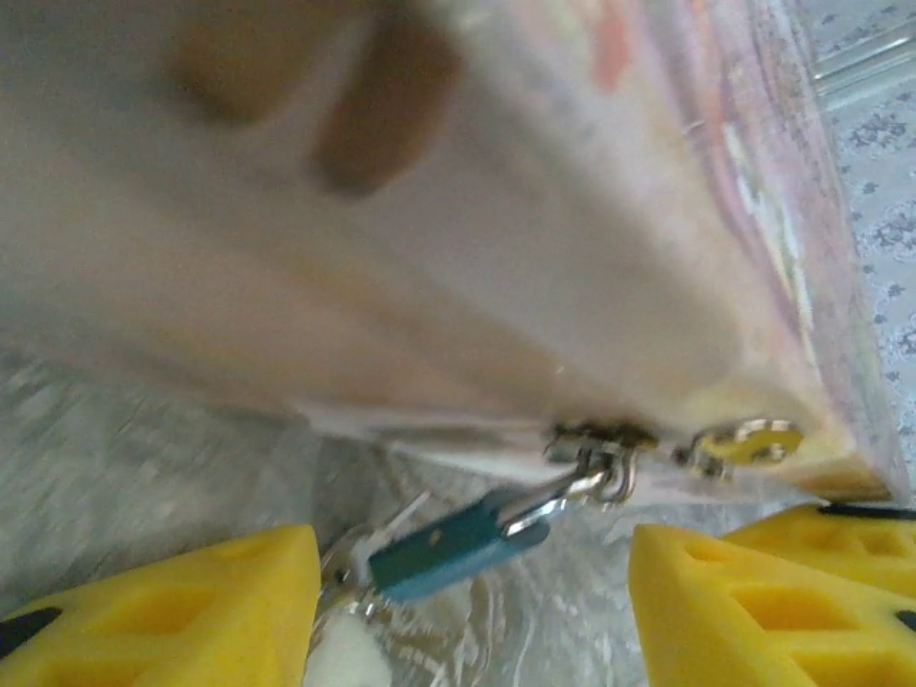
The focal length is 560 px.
The fingertips will meet the blue padlock at (445, 541) after a gripper-frame move of 0.2 inches to the left, 0.1 inches up and 0.0 inches forward.
